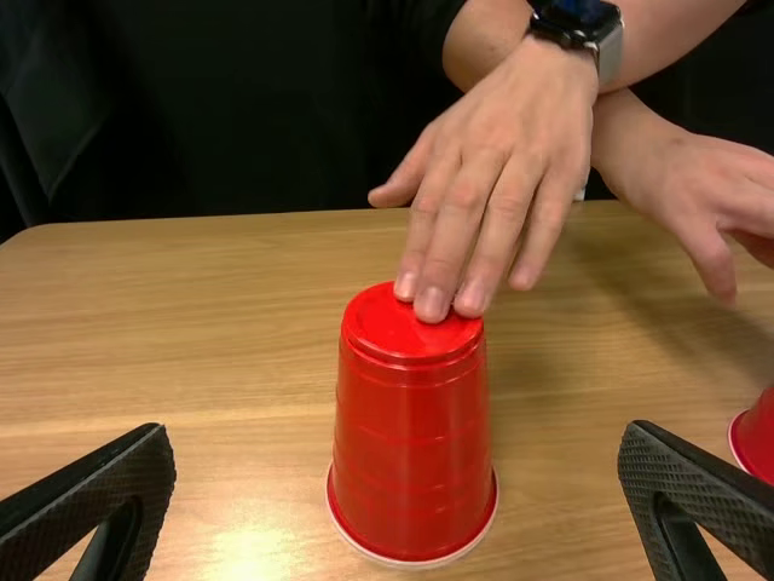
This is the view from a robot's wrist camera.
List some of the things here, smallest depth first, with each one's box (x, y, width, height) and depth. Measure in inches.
1. red plastic cup: [327, 283, 170, 285], 8.0 in
2. smartwatch: [527, 0, 97, 85], 10.6 in

